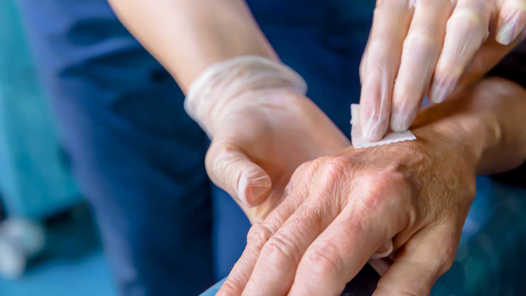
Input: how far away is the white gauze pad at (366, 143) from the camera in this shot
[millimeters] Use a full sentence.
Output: Seen from the camera, the white gauze pad at (366, 143) lies at a depth of 398 millimetres.
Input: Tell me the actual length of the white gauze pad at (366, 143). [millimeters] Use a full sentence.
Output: At full length, the white gauze pad at (366, 143) measures close to 46 millimetres.
